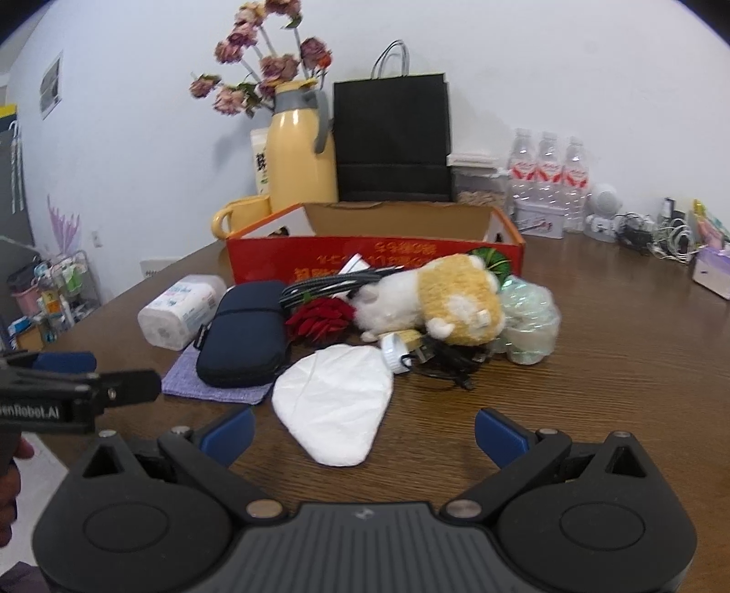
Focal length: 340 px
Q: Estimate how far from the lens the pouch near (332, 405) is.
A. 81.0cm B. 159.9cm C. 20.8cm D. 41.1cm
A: C
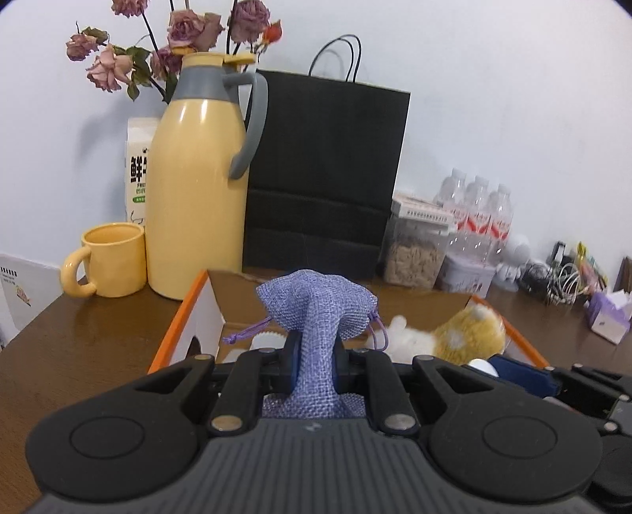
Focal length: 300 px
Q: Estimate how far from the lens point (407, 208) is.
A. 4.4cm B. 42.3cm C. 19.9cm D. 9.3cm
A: B
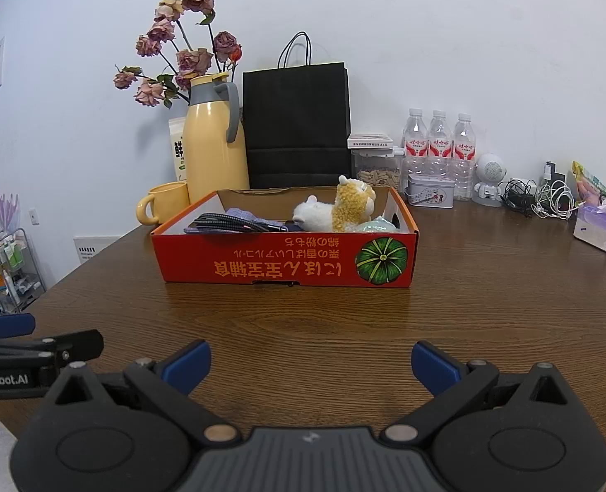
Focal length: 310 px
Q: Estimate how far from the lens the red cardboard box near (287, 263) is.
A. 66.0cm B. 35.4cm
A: B
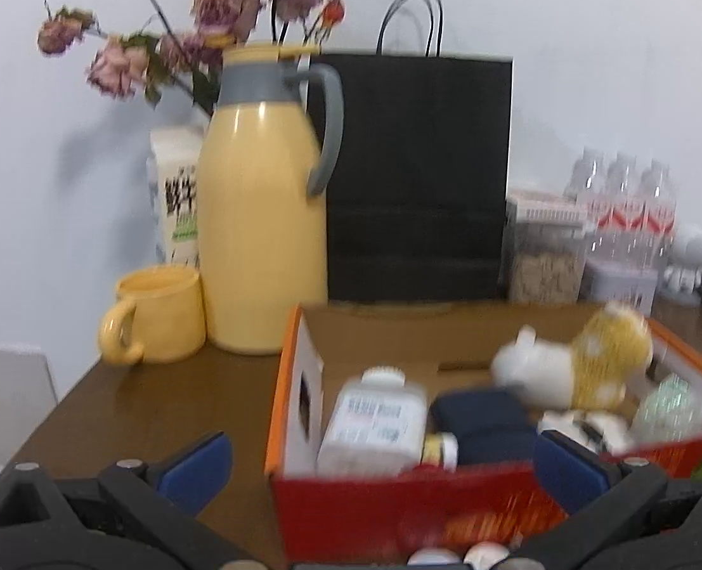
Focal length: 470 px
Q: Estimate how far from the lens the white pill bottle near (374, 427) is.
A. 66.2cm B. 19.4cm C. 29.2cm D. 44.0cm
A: C
